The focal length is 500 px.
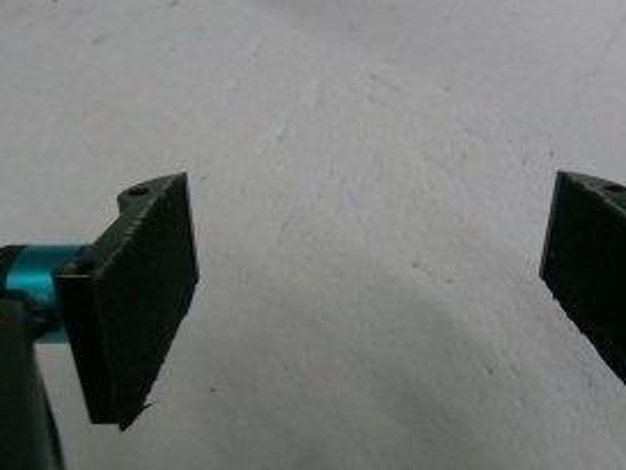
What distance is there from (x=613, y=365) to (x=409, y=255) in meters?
0.058

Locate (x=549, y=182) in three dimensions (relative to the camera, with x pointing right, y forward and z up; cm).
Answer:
(7.3, 15.0, 1.6)

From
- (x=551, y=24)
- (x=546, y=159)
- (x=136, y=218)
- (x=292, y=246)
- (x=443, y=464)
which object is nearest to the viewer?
(x=136, y=218)

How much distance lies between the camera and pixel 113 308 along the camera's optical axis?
0.236ft

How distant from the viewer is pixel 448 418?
0.367 ft

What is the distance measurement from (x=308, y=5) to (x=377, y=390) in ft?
0.490

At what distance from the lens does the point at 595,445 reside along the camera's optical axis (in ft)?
0.359

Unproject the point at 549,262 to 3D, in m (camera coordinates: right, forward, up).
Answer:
(0.050, 0.104, -0.006)

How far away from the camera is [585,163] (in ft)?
0.507

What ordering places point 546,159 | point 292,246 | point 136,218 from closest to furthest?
point 136,218, point 292,246, point 546,159

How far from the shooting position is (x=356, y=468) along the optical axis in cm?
10.6

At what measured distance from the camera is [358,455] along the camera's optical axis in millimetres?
107

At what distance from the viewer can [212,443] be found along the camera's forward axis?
108mm

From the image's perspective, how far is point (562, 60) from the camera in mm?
182

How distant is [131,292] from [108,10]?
153 millimetres

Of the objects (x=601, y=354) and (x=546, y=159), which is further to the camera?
(x=546, y=159)

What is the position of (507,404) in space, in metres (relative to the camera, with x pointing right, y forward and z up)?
(0.045, 0.114, -0.039)

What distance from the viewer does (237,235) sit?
0.136 metres

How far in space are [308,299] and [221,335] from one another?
0.023 metres

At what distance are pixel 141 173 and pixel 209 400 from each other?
7.0cm

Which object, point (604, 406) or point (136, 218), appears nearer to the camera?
point (136, 218)

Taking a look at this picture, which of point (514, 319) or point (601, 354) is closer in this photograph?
point (601, 354)

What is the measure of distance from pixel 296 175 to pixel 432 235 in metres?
0.043
